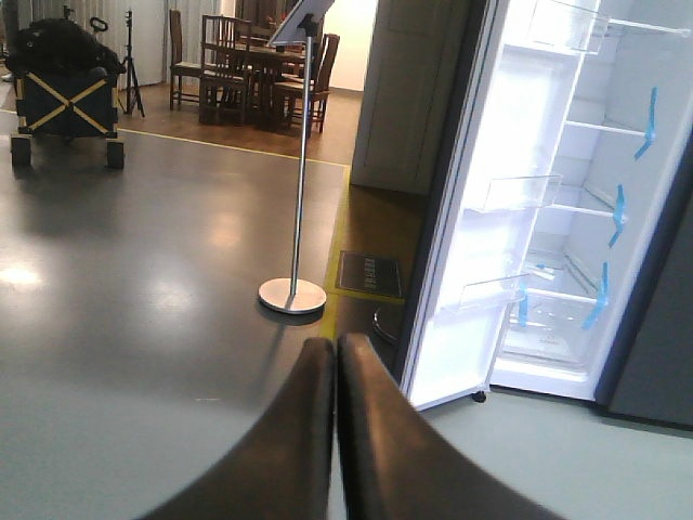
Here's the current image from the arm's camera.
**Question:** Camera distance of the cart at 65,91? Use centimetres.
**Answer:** About 323.4 centimetres from the camera.

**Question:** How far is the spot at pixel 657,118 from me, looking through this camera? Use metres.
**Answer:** I'd estimate 1.553 metres.

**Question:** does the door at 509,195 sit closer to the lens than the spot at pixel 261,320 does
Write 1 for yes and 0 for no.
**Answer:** 1

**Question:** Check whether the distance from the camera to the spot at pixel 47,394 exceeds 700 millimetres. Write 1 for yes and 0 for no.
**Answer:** 1

